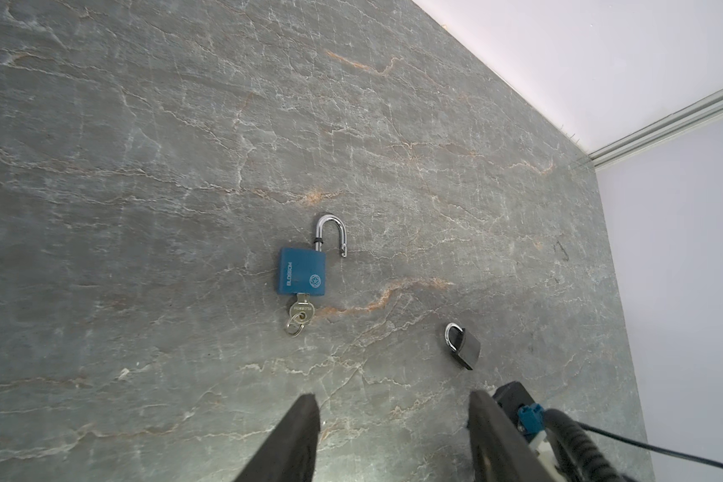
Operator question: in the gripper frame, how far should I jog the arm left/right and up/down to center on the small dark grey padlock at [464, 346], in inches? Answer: right: 3.4 inches, down: 5.6 inches
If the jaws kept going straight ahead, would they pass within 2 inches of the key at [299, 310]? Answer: no
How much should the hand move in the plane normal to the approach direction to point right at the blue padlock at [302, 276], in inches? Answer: left: 2.6 inches, down: 1.3 inches
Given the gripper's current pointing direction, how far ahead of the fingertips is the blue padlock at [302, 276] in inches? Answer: around 5.3 inches
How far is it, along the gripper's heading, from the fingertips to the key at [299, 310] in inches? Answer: around 4.9 inches
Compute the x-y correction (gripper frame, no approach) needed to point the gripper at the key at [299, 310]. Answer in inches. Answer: left: 2.7 inches, down: 2.3 inches
